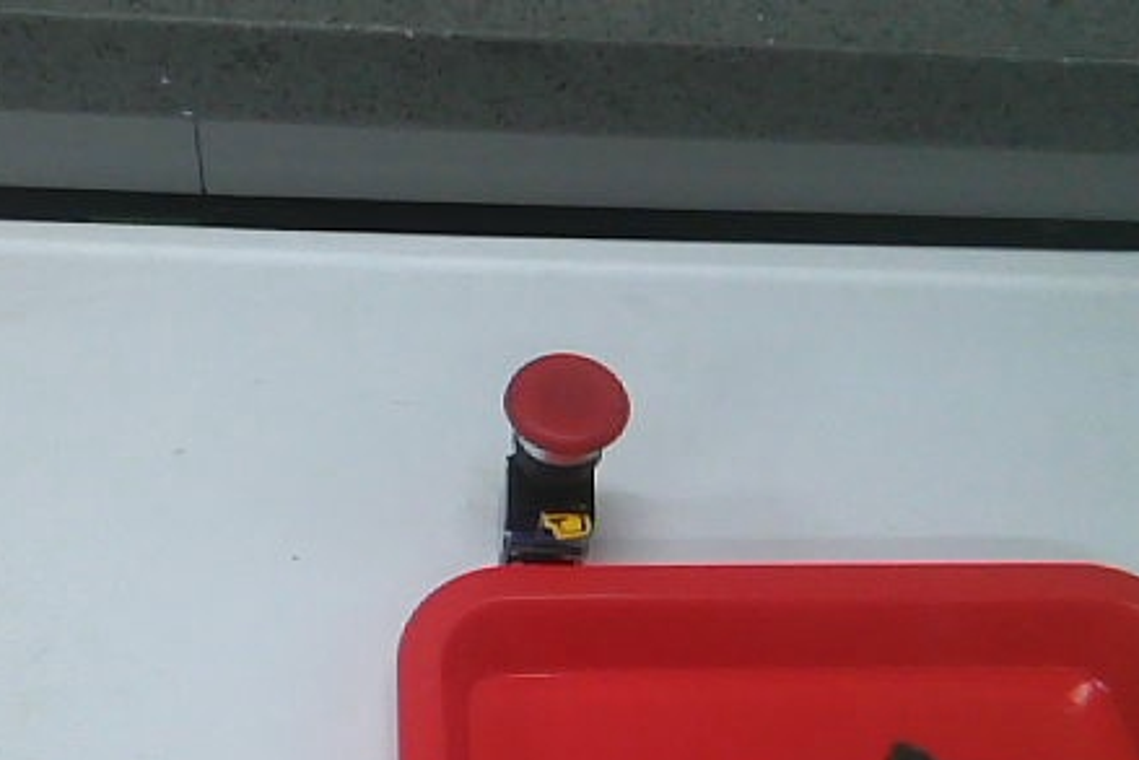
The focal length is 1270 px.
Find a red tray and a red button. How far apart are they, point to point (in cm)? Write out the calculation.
Red tray: pixel (644, 750), depth: about 41.1 cm
Red button: pixel (564, 400), depth: about 39.4 cm
Difference in the image plane: about 11.4 cm
Depth difference = 41.1 - 39.4 = 1.7 cm
Distance = sqrt(difference in the image plane^2 + depth difference^2) = sqrt(11.4^2 + 1.7^2) = 11.5 cm
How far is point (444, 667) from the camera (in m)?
0.393
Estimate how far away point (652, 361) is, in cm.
50.7
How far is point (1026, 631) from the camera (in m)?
0.428
